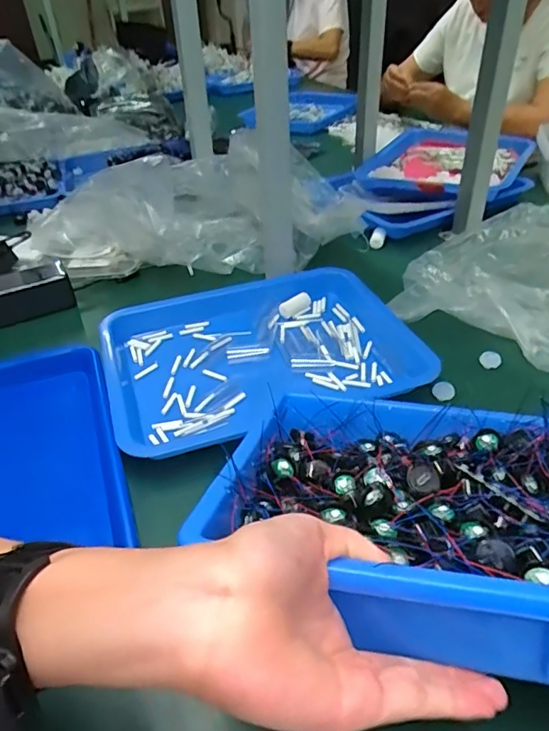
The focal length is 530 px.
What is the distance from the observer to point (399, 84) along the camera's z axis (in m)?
1.37

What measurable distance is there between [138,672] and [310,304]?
1.766 feet

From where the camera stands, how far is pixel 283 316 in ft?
2.21

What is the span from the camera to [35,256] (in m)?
0.79

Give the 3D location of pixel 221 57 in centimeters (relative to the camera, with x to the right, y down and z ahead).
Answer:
(-24.2, -139.9, 240.2)

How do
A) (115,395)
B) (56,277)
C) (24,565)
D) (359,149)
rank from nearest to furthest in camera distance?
(24,565), (115,395), (56,277), (359,149)

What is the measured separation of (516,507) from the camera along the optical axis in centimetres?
33.1

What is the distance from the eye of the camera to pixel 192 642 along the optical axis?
0.19m

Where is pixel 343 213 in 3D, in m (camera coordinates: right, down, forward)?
(0.094, -0.208, 0.729)

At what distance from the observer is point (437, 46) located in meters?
1.52

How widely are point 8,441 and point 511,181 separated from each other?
859 millimetres

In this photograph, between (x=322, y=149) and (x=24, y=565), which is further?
(x=322, y=149)

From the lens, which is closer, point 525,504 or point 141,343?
point 525,504

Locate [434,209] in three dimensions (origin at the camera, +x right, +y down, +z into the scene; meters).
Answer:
(0.260, -0.254, 0.866)

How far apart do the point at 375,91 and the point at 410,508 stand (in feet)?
3.13

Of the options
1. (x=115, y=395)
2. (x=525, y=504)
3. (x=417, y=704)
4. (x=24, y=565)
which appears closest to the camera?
(x=417, y=704)

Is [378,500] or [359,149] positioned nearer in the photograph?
[378,500]

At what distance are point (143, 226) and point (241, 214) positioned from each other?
21.0 cm

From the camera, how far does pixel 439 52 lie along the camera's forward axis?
1.51m

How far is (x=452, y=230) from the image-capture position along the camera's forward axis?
866 millimetres

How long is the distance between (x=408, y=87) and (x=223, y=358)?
1.10 m

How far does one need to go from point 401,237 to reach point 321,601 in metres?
0.72

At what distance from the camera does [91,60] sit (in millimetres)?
1555
